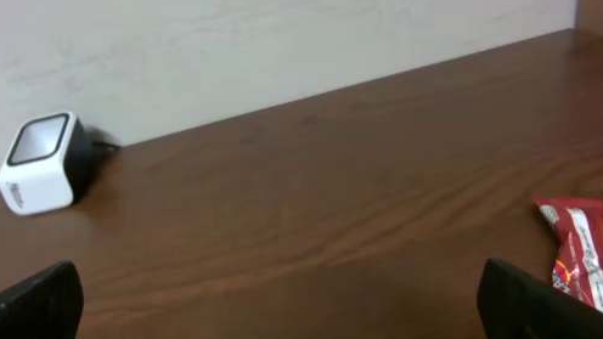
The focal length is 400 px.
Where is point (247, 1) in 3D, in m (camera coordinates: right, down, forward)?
(-0.075, -0.232, 0.532)

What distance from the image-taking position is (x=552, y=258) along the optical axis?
0.30 meters

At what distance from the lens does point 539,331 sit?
79 mm

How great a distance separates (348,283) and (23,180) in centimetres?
40.4

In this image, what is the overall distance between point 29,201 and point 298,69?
406 mm

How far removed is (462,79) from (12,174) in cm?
60.8

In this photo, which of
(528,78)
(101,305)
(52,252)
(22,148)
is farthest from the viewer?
(528,78)

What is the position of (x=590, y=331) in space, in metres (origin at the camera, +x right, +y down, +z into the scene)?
(0.046, 0.026, 0.067)

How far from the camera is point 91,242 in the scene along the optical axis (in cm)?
41.5

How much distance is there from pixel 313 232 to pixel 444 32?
1.402ft

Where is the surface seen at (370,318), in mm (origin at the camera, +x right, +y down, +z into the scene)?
(48, 105, 284)

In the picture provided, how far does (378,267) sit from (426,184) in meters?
0.12

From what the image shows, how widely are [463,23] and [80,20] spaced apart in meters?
0.56

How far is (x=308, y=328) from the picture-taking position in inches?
11.26

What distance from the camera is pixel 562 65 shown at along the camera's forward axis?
1.820 feet

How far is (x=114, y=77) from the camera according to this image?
541mm

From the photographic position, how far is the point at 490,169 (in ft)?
1.30

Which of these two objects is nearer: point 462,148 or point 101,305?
point 101,305

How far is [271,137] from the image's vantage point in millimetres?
541

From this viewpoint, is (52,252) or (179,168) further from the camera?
(179,168)

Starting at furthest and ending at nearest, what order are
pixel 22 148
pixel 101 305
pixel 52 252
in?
1. pixel 22 148
2. pixel 52 252
3. pixel 101 305

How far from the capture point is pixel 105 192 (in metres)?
0.50

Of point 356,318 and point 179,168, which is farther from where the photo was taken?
point 179,168
